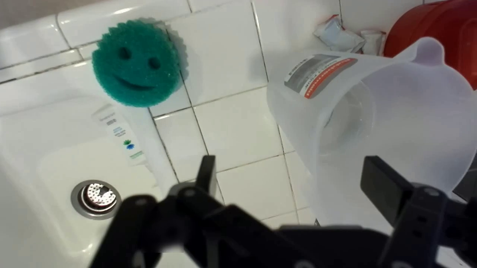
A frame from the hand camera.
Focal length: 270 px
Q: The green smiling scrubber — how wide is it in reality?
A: Somewhere near 0.094 meters.
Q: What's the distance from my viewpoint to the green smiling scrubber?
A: 0.310 meters, roughly.
